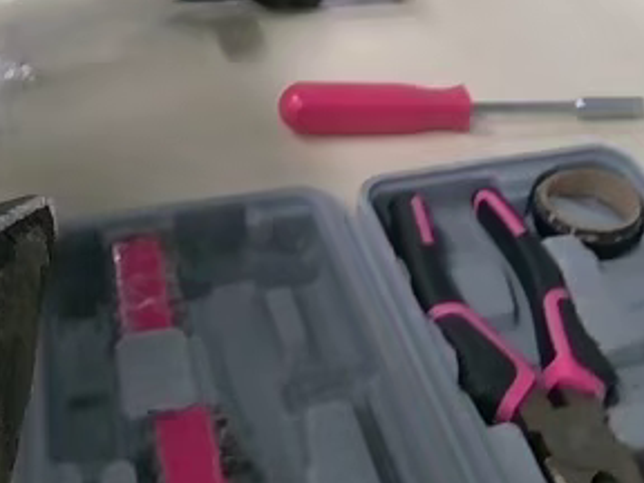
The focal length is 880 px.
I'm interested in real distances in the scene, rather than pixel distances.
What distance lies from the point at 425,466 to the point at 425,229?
3.68 inches

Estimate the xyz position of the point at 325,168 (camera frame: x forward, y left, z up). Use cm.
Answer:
(37.1, -0.2, 3.1)

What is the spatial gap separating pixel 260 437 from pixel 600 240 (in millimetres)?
145

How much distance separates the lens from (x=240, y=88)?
1.356ft

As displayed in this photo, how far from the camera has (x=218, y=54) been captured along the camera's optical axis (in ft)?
1.420

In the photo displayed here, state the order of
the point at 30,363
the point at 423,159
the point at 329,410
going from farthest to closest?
1. the point at 423,159
2. the point at 329,410
3. the point at 30,363

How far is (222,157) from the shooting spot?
37.6 cm

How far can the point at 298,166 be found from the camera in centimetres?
37.2

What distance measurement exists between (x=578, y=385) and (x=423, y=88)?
16.6 cm

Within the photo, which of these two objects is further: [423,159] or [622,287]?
[423,159]

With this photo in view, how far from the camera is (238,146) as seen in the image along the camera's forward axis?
38.2 centimetres

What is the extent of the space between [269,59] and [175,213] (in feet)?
0.456

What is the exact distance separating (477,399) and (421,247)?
0.203ft

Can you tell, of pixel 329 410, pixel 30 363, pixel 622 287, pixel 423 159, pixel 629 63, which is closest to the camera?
pixel 30 363

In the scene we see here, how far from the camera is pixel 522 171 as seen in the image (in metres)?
0.345

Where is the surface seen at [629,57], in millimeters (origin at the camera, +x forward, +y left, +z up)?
(448, -158, 95)

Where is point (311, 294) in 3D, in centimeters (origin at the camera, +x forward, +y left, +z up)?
(30.8, 0.3, -1.8)

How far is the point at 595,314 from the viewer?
0.299m

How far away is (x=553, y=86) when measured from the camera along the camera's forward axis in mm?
426

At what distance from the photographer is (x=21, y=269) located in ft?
0.293

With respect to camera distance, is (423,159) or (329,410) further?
(423,159)

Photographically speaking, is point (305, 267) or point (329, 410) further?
point (305, 267)

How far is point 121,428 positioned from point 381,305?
0.093 m
